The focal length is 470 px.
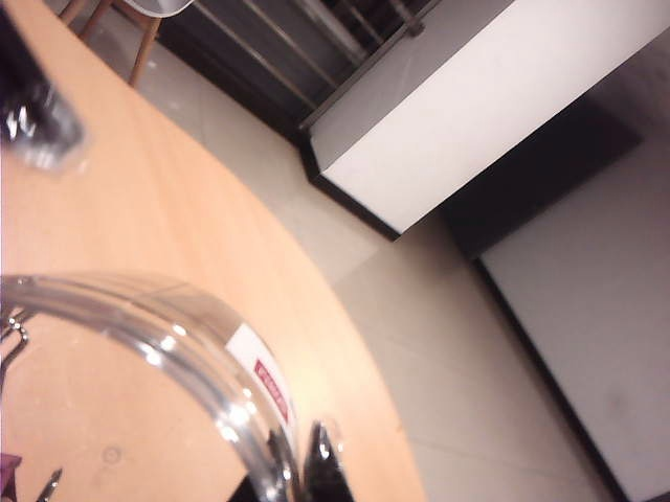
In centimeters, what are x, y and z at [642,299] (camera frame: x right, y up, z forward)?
(259.1, -43.2, 411.5)

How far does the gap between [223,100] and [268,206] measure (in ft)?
3.032

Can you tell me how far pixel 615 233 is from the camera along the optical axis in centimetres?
447.2

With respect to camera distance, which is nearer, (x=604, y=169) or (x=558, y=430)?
(x=558, y=430)

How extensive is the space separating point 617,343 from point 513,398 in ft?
4.483

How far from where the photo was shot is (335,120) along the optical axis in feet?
10.326

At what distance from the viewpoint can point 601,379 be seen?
410.7 centimetres

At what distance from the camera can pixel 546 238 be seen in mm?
4875

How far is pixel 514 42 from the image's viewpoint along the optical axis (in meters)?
2.700

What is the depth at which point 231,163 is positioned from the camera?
247.1 centimetres

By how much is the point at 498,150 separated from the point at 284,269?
2936 mm

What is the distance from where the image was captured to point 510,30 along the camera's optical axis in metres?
2.652

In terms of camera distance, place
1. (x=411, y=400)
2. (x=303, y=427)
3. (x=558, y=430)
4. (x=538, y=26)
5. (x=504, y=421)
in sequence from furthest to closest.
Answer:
1. (x=558, y=430)
2. (x=504, y=421)
3. (x=538, y=26)
4. (x=411, y=400)
5. (x=303, y=427)

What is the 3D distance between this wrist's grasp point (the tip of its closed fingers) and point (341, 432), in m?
0.396

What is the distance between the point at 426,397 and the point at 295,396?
2063 mm

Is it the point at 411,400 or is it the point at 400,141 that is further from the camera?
the point at 400,141

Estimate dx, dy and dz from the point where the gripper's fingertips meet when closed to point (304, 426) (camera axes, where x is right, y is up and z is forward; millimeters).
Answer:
(-24, -122, 334)

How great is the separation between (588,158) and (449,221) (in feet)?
5.159

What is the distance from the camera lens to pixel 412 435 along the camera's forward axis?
2.029 m

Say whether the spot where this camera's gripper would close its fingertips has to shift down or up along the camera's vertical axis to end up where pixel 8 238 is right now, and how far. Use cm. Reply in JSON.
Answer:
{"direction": "up", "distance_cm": 4.4}

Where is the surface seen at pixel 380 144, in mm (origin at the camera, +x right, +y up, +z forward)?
(248, 657, 2984)

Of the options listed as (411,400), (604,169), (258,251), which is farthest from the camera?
(604,169)

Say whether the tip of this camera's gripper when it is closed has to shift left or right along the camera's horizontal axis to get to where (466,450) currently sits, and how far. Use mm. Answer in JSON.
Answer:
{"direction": "right", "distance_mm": 615}

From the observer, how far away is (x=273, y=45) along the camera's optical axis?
2.946 m

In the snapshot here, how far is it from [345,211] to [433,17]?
4.395ft

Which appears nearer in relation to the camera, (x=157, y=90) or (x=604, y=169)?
(x=157, y=90)

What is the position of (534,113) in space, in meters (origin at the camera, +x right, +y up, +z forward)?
(1.239, 0.873, 3.065)
